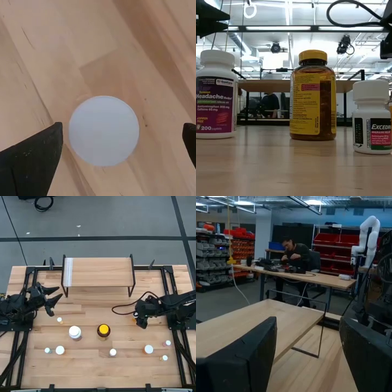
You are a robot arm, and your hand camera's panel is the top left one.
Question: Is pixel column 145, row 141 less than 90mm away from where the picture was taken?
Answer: No.

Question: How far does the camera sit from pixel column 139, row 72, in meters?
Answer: Around 0.183m.

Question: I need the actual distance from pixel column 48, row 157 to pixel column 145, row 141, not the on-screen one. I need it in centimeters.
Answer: Around 11.9cm.

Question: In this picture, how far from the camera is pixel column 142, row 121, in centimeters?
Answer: Around 18.0cm.

